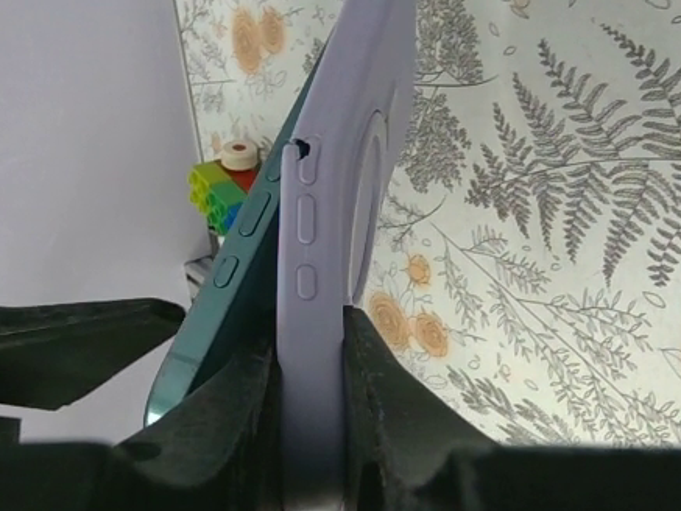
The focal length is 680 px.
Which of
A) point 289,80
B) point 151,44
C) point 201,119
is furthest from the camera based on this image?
point 151,44

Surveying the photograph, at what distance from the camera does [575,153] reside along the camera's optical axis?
0.892 feet

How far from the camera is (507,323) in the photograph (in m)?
0.34

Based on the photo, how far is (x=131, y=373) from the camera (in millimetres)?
737

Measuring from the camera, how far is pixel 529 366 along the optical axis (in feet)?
1.09

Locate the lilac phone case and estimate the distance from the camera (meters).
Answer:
[360, 140], 0.152 meters

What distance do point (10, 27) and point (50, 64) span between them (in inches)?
1.79

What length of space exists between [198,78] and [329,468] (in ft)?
1.63

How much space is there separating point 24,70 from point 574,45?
515mm

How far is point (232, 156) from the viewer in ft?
1.62

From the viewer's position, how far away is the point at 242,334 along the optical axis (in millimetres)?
130

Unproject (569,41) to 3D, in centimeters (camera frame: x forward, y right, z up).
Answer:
(25.9, 8.8, 8.2)

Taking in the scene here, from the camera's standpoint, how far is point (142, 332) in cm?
17.5

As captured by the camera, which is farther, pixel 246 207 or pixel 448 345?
pixel 448 345

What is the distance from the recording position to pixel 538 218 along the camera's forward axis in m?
0.30

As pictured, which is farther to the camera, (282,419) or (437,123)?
(437,123)

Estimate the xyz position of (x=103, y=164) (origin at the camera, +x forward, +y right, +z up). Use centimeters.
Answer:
(66.1, -23.6, 9.1)

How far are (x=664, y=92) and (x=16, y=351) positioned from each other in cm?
22.1
